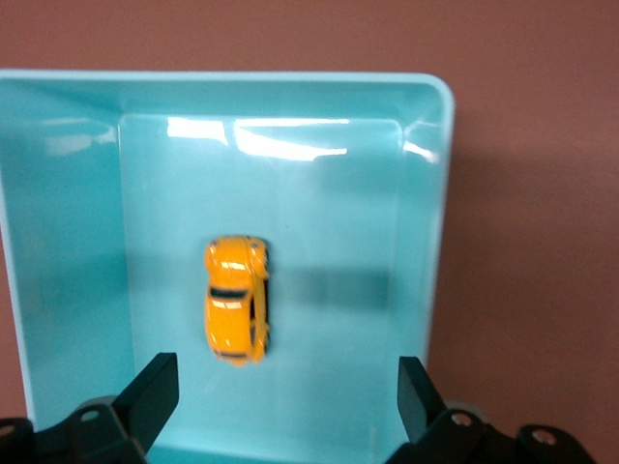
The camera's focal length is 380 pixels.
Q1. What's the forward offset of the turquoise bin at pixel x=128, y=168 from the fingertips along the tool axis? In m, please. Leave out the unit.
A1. 0.144

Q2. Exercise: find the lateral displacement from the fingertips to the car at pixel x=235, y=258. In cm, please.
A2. 4.7 left

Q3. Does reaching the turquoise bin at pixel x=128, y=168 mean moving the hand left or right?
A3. left

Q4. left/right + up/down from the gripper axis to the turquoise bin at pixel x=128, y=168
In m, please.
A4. 0.138 left; 0.104 up

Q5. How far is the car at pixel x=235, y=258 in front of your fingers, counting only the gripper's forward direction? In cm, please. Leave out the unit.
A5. 11.8

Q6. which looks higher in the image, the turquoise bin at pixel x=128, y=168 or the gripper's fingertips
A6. the turquoise bin at pixel x=128, y=168

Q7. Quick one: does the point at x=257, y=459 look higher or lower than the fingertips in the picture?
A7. lower

